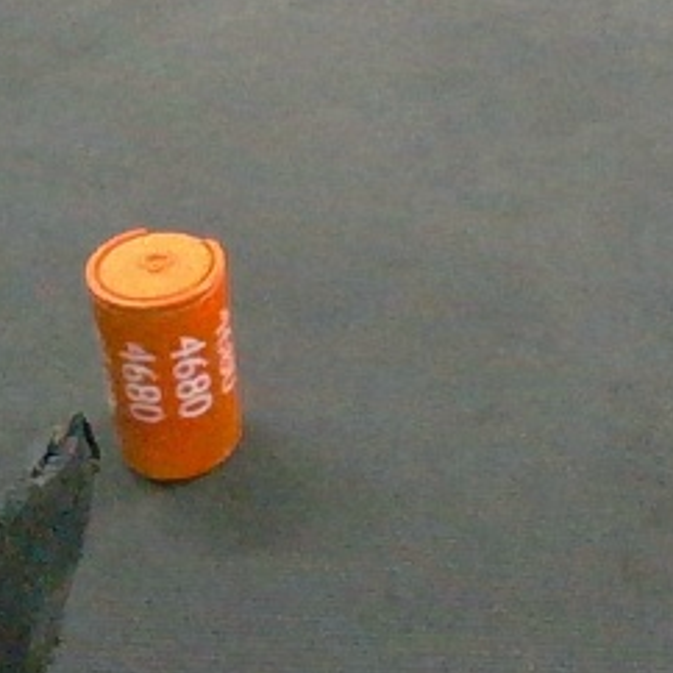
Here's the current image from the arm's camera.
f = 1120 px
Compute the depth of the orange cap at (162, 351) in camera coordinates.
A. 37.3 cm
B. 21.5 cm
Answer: A
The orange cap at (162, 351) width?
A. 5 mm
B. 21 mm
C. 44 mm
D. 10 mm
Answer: C
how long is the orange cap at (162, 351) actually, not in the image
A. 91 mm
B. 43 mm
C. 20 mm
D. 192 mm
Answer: A
